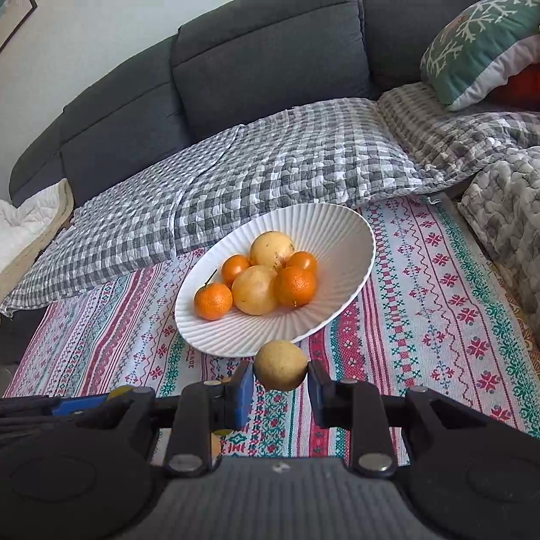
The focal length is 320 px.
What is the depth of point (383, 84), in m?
0.668
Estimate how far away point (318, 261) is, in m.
0.332
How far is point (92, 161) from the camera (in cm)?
96.4
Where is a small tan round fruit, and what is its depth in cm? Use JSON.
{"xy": [281, 365], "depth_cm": 13.3}
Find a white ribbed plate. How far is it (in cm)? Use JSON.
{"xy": [338, 224], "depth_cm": 33.0}
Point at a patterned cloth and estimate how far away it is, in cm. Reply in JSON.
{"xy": [434, 302], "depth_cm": 25.2}
